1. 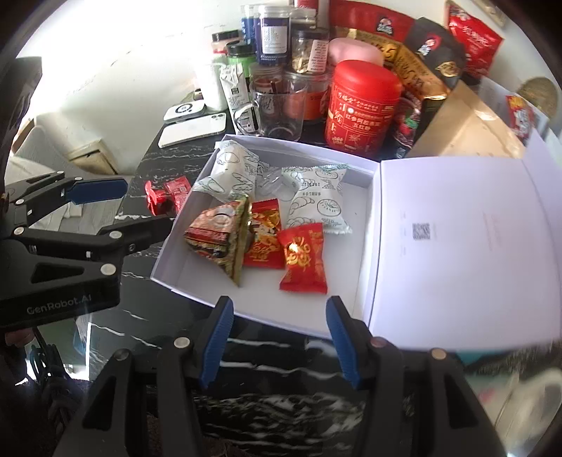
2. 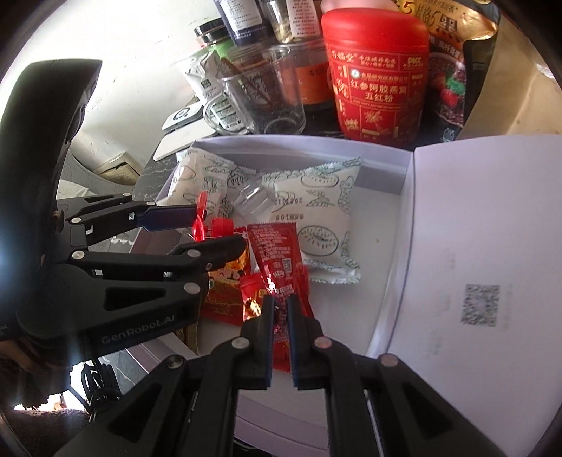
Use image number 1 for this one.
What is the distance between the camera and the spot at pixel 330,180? 24.8 cm
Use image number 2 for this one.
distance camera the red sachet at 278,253 13.1 cm
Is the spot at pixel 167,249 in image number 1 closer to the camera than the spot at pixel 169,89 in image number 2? yes
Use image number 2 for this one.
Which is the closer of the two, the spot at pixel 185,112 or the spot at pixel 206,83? the spot at pixel 206,83
